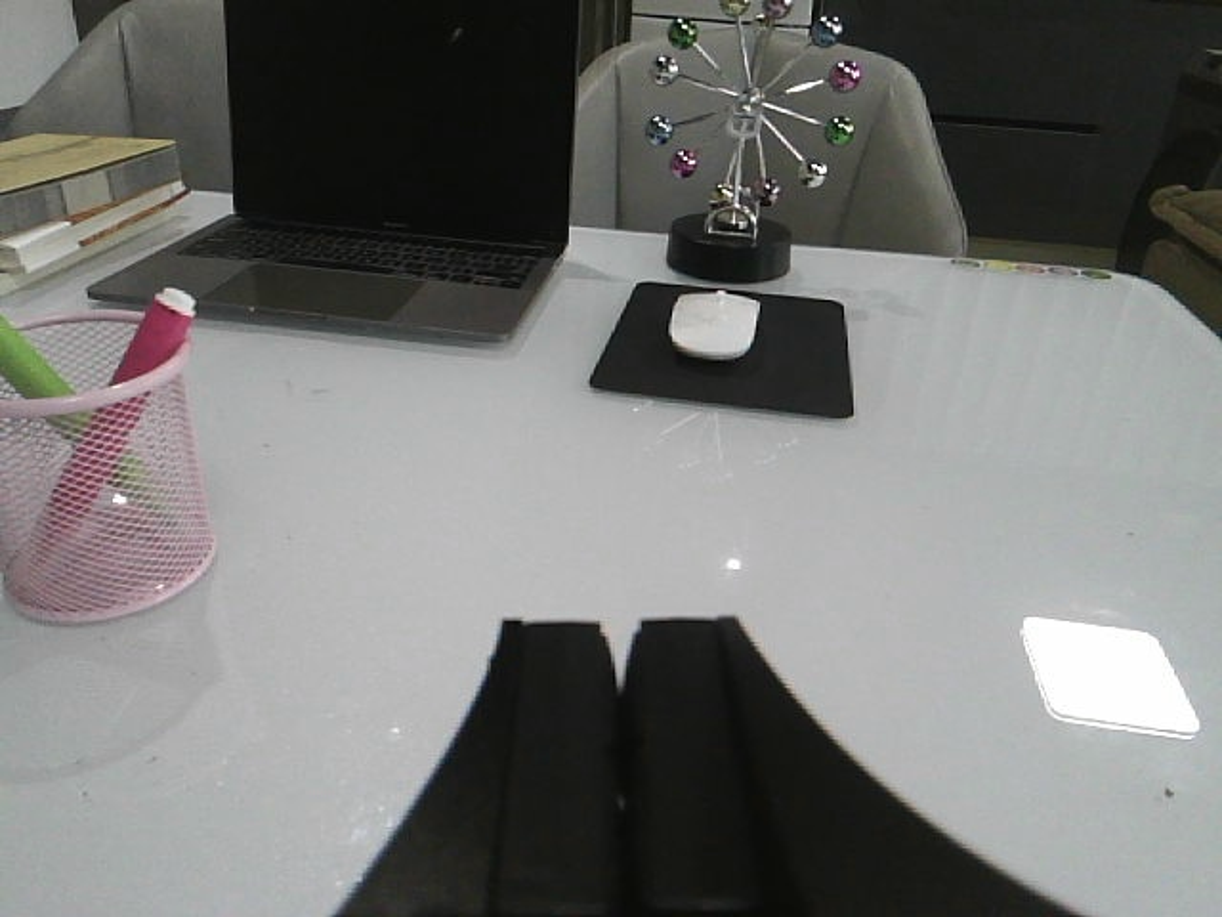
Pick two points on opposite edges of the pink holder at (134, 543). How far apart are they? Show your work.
Real size ≈ 12.6 cm
Opposite edges: (75, 316), (116, 615)
Size in pixels = √((116 - 75)² + (615 - 316)²) = 302 px
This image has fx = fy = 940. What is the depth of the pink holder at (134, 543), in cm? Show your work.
Distance from the camera = focal length × real size / size in pixels = 940 × 12.6 / 302 = 39.2 cm
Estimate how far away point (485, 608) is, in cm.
39.4
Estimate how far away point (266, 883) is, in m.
0.280
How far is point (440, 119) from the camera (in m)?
0.788
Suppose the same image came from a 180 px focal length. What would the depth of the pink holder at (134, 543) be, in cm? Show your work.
Distance from the camera = focal length × real size / size in pixels = 180 × 12.6 / 302 = 7.5 cm
